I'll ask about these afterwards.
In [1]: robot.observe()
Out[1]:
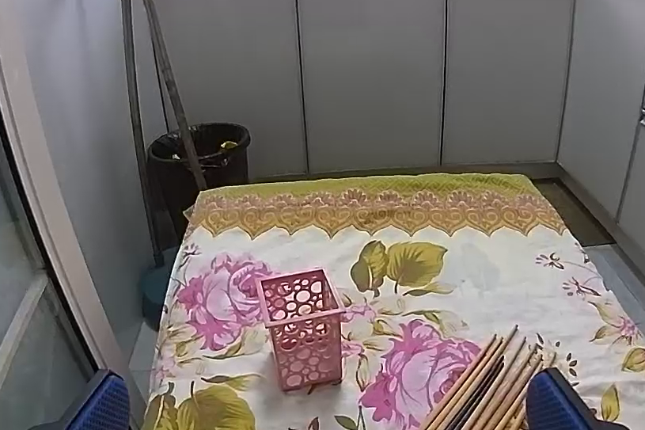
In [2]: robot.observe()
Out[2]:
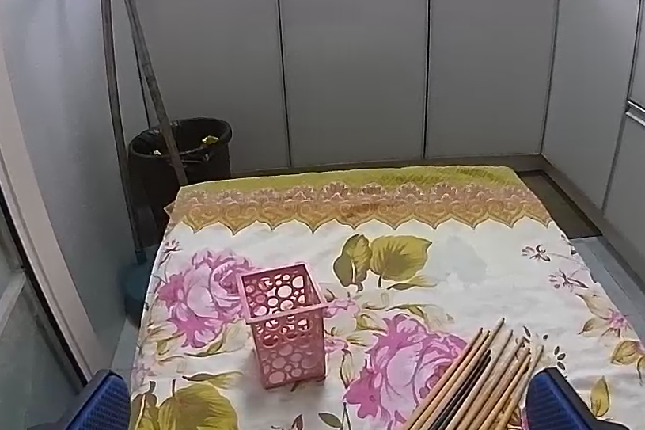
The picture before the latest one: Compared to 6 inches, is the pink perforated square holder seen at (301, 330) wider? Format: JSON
{"value": false}
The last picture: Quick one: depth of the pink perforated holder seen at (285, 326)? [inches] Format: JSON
{"value_in": 17.9}
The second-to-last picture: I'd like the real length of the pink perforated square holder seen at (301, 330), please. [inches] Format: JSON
{"value_in": 4.9}
